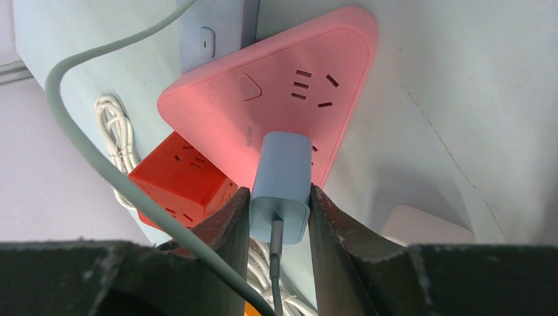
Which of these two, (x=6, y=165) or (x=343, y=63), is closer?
(x=343, y=63)

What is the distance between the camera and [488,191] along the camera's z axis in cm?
14.9

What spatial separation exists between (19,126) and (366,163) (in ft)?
2.439

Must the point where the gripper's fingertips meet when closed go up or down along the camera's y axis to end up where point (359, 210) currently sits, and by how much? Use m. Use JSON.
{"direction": "down", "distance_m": 0.022}

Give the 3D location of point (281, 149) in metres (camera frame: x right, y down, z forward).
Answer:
(0.000, -0.005, 0.147)

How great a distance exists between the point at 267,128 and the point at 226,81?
0.034 m

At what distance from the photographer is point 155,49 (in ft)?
0.874

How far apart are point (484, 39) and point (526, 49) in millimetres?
15

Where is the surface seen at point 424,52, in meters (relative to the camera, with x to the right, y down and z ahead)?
(0.069, -0.051, 0.136)

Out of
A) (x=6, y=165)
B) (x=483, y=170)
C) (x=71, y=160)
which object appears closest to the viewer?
(x=483, y=170)

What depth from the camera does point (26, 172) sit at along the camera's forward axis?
0.592 meters

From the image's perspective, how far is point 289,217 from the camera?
5.21 inches

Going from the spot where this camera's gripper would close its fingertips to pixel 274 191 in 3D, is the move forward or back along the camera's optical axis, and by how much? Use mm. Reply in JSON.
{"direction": "back", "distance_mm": 21}

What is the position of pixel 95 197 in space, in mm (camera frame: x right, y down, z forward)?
(-441, 91, 664)

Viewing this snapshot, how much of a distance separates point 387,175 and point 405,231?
0.036m

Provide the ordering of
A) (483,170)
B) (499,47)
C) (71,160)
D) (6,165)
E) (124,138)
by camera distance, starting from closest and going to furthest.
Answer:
(499,47), (483,170), (124,138), (6,165), (71,160)

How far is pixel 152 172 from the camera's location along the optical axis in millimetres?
193

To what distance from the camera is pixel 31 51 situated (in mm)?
489

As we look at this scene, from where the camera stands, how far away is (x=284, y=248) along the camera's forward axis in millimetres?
302

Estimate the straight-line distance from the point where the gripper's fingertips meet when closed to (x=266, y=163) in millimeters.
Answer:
18

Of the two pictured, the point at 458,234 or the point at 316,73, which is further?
the point at 458,234

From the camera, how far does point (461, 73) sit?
0.429 ft

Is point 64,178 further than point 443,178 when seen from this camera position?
Yes

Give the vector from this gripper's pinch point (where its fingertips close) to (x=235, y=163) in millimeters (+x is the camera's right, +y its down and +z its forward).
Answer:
(-29, -14, 34)

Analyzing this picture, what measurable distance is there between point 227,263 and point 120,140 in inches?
14.84

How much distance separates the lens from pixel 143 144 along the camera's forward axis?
0.393 m

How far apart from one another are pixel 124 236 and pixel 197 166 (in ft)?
2.001
